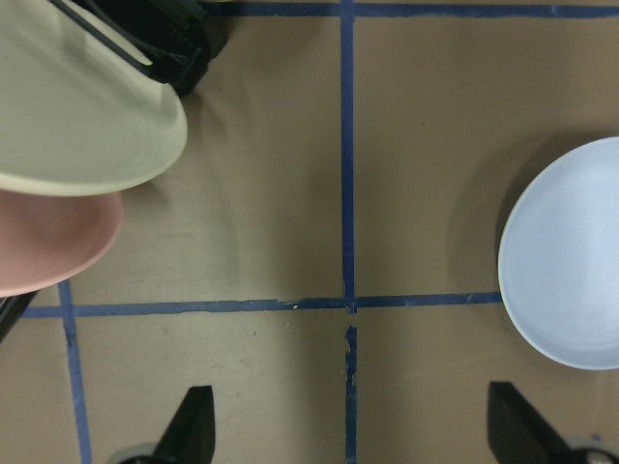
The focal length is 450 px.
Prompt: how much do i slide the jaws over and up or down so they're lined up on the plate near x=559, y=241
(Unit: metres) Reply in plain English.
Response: 0.20 m to the right and 0.02 m up in the gripper frame.

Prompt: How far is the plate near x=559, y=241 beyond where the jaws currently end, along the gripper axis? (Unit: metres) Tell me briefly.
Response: 0.23 m more.

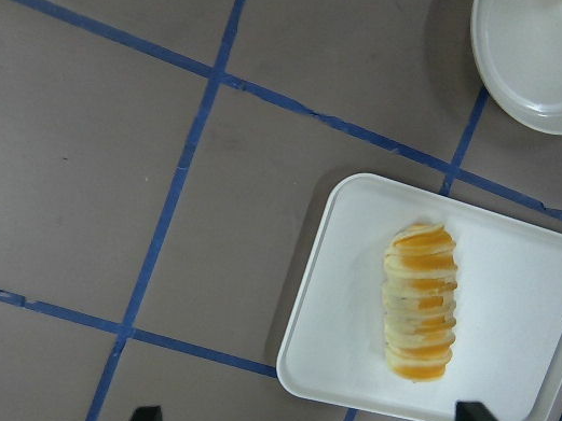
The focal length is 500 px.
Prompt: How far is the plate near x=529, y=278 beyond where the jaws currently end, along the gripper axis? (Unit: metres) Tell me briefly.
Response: 0.35 m more.

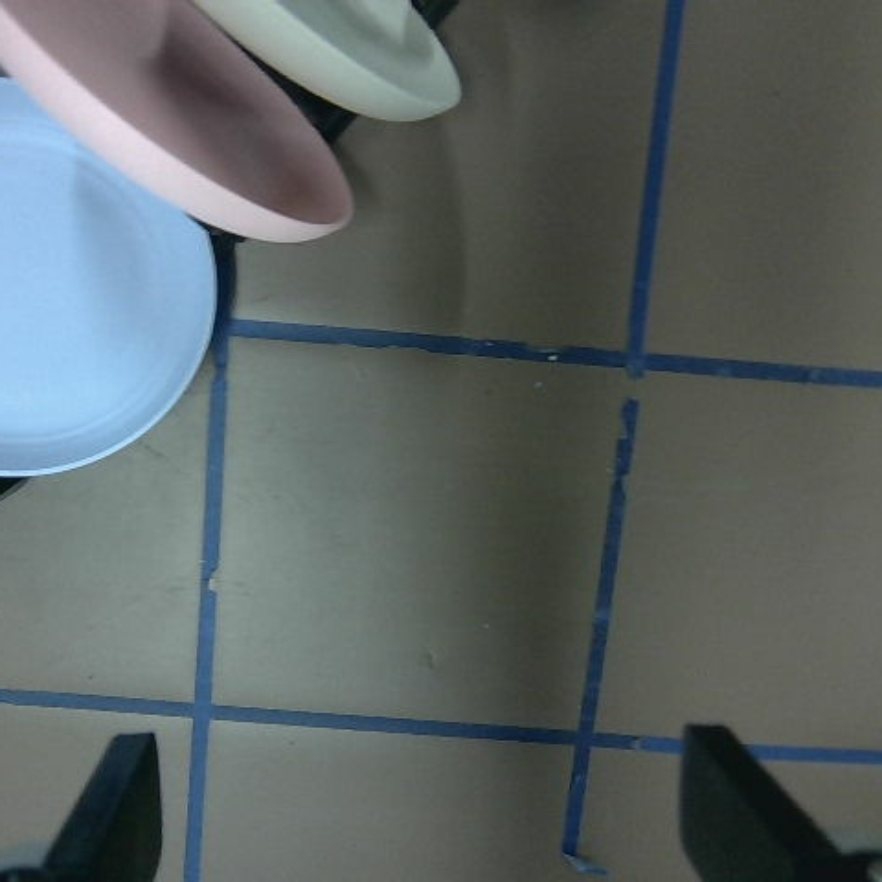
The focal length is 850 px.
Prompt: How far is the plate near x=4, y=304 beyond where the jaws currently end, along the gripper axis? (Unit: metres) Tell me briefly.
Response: 0.31 m more.

